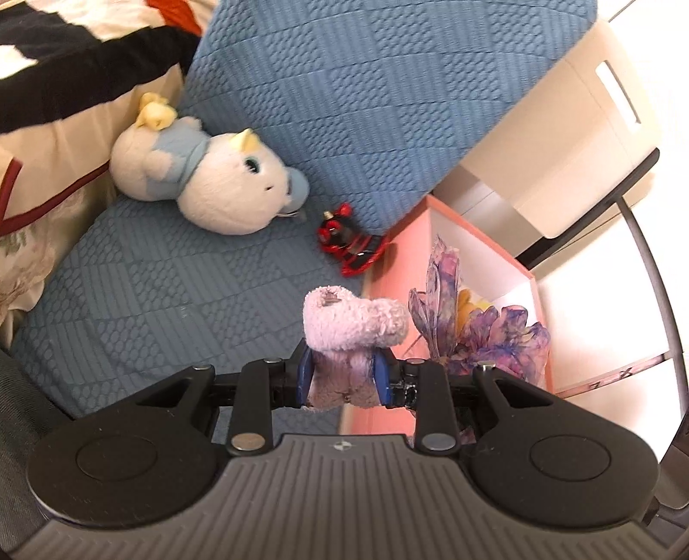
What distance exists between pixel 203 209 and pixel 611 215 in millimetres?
802

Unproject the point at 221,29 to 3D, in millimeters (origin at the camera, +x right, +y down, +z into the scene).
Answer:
(-142, -282, 272)

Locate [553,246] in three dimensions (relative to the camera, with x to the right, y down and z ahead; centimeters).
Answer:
(41.3, -5.6, 54.8)

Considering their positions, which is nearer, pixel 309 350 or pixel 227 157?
pixel 309 350

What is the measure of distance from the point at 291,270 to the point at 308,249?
49mm

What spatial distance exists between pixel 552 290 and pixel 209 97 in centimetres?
76.0

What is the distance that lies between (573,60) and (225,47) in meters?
0.45

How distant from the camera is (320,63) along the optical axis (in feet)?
1.02

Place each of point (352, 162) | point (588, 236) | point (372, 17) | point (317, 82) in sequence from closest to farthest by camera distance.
point (372, 17) → point (317, 82) → point (352, 162) → point (588, 236)

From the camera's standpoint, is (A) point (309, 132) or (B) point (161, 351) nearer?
(B) point (161, 351)

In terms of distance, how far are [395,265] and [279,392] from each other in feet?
1.24

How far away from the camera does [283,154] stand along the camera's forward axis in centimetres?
41.7

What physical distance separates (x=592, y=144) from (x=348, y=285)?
18.20 inches

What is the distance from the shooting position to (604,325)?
1.522 feet

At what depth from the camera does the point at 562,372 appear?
1.651 feet

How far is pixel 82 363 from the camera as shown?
0.768 feet

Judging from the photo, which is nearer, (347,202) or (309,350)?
(309,350)

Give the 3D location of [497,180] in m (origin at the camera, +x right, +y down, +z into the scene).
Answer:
(0.238, -0.149, 0.456)

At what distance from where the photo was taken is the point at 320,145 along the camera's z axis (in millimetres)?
400

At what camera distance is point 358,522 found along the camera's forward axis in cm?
4.1

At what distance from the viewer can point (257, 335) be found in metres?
0.36

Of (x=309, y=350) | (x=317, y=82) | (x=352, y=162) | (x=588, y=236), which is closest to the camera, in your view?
(x=309, y=350)

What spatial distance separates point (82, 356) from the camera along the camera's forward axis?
0.779 feet
